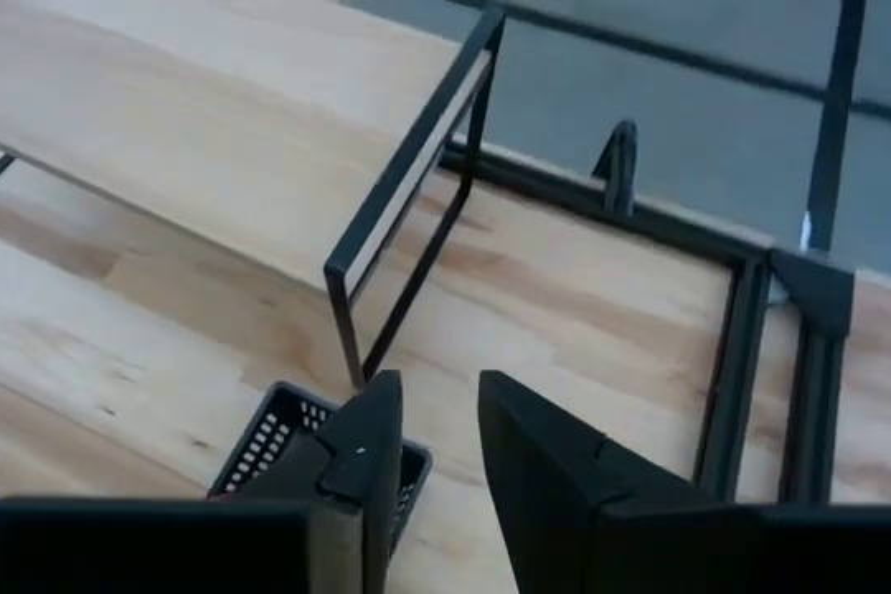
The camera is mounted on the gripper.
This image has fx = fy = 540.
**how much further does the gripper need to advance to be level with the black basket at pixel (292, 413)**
21.7 cm

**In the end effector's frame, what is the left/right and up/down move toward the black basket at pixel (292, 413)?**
7.7 cm left; 14.4 cm down

